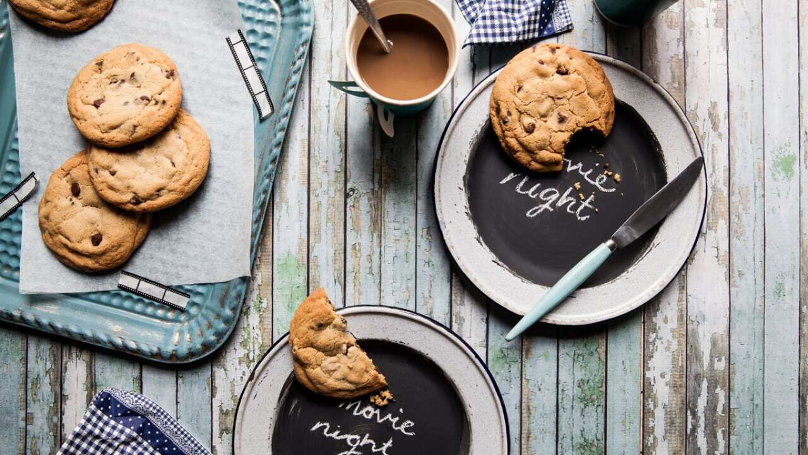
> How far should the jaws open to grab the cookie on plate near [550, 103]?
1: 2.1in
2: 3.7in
2: 3.7in
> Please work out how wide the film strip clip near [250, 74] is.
0.5in.
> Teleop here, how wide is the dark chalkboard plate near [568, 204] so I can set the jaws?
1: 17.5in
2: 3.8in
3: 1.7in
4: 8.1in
4: 8.1in
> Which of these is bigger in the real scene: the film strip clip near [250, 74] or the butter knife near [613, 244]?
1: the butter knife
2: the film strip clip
1: the butter knife
